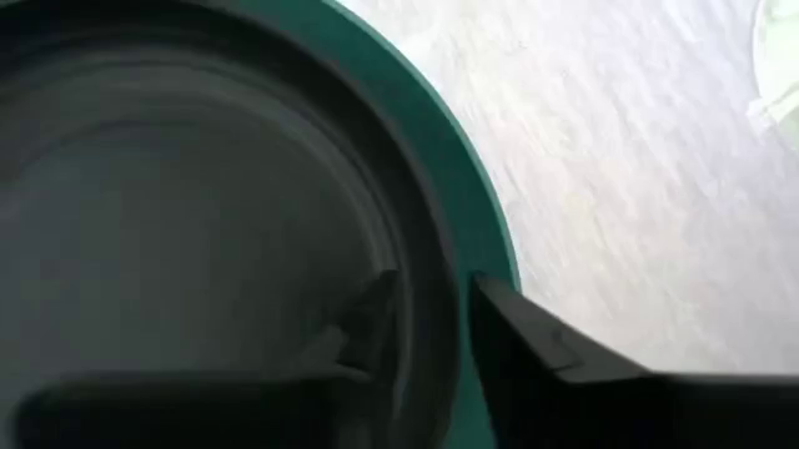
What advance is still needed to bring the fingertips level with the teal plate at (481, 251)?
3.1 cm
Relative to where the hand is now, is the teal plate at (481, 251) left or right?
right
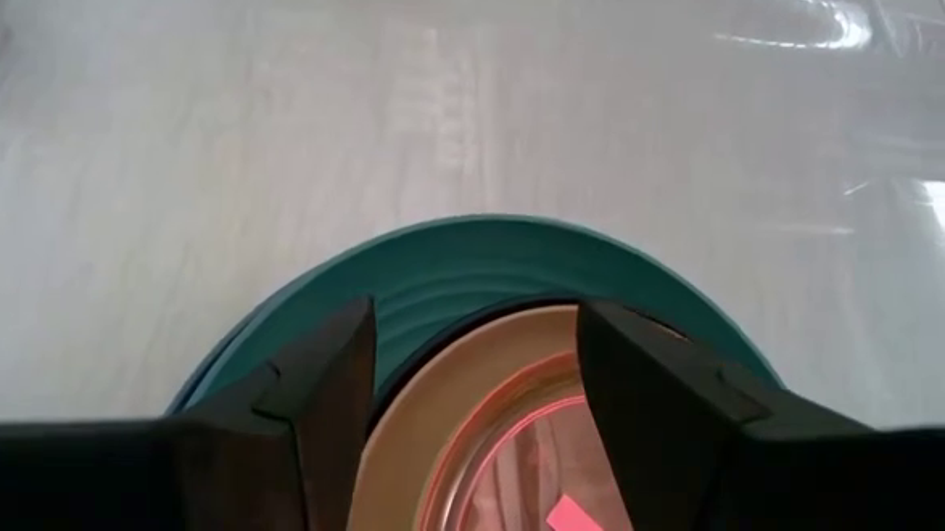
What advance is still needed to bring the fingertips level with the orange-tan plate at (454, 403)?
5.7 cm
